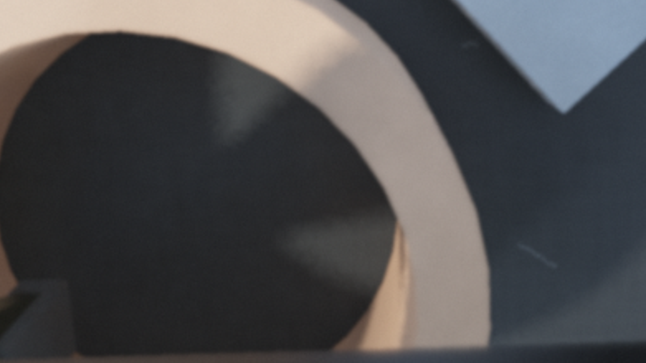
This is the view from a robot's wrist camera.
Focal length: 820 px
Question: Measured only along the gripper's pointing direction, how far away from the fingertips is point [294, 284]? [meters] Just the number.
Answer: 0.022

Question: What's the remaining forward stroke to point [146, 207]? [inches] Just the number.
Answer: 0.9

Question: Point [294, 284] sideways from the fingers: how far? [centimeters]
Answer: left by 1.3

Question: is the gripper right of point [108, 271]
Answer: Yes

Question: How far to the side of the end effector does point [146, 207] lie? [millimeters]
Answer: left by 41

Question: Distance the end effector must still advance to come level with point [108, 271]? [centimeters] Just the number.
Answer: 2.2

